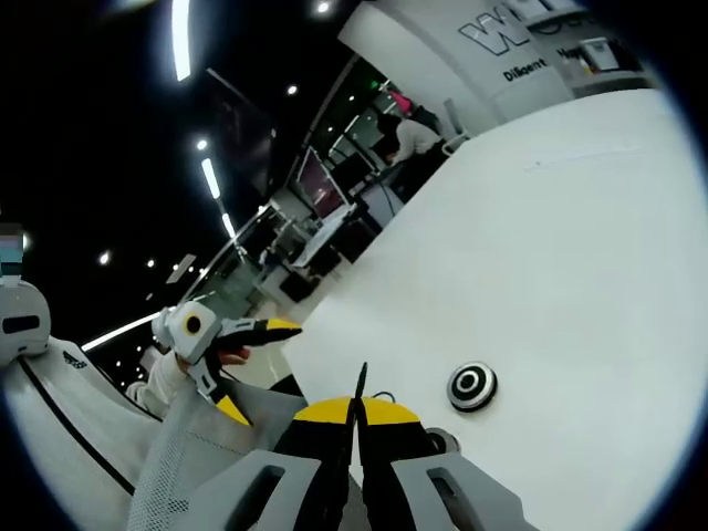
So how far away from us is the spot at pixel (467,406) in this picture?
14.8cm

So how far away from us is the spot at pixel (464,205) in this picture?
43.9cm

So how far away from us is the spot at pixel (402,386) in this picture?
23.2cm

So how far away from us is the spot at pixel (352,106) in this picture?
322.6cm

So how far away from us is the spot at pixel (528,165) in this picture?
34.8cm

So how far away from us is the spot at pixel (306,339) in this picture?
51.5cm

